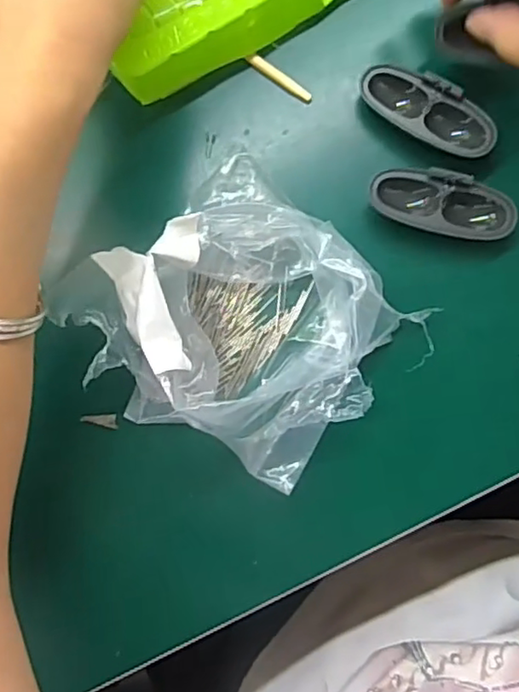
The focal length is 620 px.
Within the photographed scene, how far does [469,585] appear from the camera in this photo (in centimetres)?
39.2

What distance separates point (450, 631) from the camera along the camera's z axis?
0.37 metres

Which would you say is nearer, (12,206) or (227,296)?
(12,206)

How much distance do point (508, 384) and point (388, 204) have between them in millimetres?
110

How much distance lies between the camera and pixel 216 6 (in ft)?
0.93

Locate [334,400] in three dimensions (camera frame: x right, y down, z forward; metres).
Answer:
(0.035, 0.025, 0.292)

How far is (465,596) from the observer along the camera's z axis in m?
0.39

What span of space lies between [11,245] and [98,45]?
0.08 meters

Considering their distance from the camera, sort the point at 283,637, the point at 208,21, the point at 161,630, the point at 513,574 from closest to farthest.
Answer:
the point at 208,21 < the point at 161,630 < the point at 513,574 < the point at 283,637

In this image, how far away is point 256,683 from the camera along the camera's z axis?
1.451ft

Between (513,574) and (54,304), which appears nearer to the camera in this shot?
(54,304)

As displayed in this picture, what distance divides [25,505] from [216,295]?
0.477 feet

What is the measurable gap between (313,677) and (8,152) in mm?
355

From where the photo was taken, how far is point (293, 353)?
0.30 meters

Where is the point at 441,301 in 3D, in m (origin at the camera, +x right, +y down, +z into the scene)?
(0.093, -0.023, 0.322)

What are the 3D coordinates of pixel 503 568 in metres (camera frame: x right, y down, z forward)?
(0.152, 0.139, 0.401)

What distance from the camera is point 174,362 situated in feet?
0.89

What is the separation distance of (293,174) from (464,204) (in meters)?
0.09

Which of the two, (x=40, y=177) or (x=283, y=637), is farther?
(x=283, y=637)

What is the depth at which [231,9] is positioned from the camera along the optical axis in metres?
0.28

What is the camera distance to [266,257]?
308mm

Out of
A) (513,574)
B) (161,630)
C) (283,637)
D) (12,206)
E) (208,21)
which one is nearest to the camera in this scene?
(12,206)

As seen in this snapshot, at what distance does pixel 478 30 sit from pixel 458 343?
146mm
